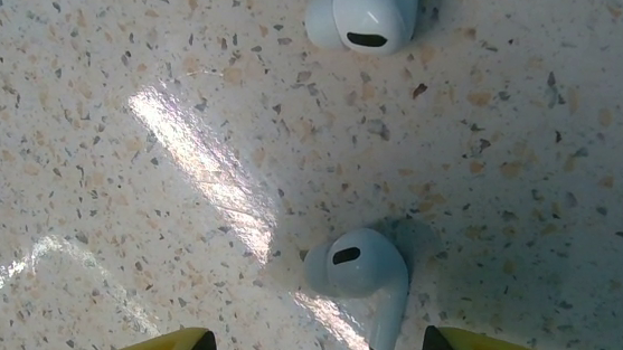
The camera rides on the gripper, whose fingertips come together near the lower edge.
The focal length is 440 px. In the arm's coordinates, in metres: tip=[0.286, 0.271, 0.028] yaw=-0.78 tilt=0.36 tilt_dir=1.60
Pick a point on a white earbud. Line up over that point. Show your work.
White earbud: pixel (361, 265)
Going straight down, the gripper lands at: (338, 307)
Error right in the image ≈ 0.009 m
Error up in the image ≈ 0.018 m
Image right, in the arm's axes = (cos(yaw), sin(yaw)) = (cos(-0.78), sin(-0.78)) = (0.711, -0.703)
Image up, in the arm's axes = (-sin(yaw), cos(yaw)) = (0.703, 0.711)
Move = error right × image right + error up × image up = 0.009 × (0.711, -0.703) + 0.018 × (0.703, 0.711) = (0.019, 0.006) m
Target = tip + move = (0.286, 0.271) + (0.019, 0.006) = (0.305, 0.277) m
Distance to move = √(0.019² + 0.006²) = 0.01992 m
Lined up to begin with (within 0.02 m)? 0.01992 < 0.02, so yes
